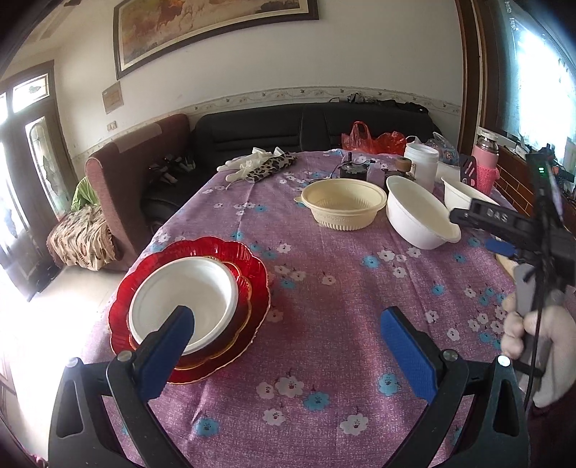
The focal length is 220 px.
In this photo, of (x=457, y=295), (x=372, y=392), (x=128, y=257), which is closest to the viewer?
(x=372, y=392)

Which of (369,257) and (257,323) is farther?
(369,257)

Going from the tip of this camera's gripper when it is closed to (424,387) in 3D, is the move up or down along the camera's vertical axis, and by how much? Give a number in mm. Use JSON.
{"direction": "down", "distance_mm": 20}

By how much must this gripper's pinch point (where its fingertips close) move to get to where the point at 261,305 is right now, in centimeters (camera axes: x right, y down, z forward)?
(-2.6, 2.8, 8.4)

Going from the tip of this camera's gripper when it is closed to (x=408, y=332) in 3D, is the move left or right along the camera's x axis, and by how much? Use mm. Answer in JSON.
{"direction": "right", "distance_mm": 53}

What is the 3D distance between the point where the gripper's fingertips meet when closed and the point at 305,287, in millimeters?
148

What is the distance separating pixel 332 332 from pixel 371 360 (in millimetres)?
54

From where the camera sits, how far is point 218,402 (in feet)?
0.537

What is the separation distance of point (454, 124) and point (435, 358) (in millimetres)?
2090

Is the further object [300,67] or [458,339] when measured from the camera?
[300,67]

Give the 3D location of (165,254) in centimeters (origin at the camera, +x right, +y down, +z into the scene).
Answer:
(-17.4, 1.7, 28.1)

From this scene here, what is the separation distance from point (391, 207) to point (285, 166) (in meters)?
0.365

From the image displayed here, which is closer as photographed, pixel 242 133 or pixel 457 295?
pixel 457 295

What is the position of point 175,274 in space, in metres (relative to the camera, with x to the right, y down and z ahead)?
(-0.141, 0.040, 0.252)

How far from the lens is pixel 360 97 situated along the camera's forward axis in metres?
1.310

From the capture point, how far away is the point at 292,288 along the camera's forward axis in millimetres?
274

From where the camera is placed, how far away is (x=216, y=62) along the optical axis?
1.254 meters

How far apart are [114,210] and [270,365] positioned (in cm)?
130.6

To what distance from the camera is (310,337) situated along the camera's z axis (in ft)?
0.723

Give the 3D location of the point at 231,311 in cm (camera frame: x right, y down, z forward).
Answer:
(-5.2, 6.5, 19.6)

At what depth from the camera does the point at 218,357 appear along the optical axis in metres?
0.178

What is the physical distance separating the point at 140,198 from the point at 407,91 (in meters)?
2.067

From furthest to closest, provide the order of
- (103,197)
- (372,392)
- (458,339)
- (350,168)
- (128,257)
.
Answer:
(128,257)
(103,197)
(350,168)
(458,339)
(372,392)

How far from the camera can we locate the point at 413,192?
1.109 ft

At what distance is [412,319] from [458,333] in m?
0.070

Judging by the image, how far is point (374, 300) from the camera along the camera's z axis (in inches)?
9.80

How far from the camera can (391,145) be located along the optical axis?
1059 millimetres
